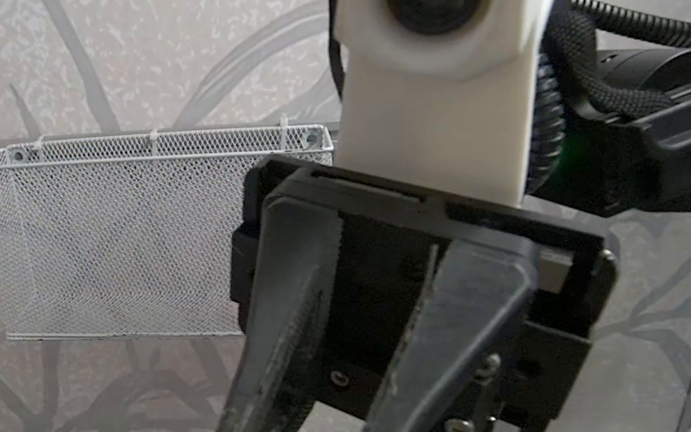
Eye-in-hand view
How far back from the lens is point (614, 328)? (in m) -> It's about 0.717 meters away.
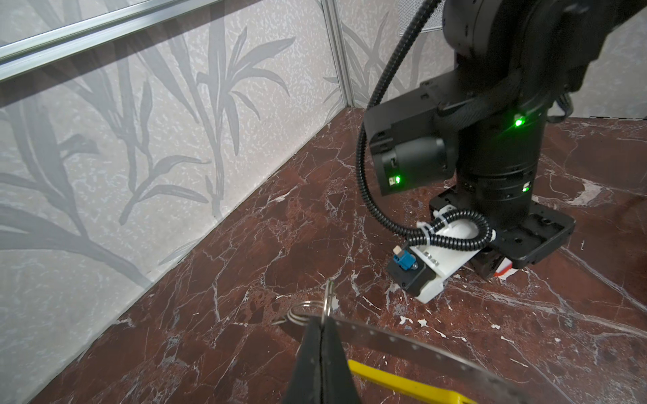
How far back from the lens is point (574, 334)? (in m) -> It's about 0.249 meters away.
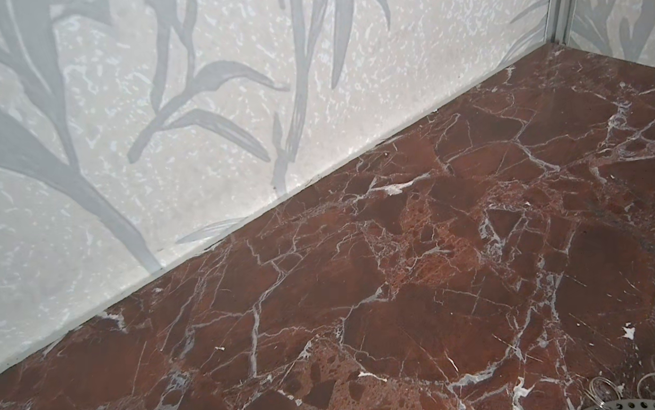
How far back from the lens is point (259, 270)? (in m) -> It's about 0.444 meters away.
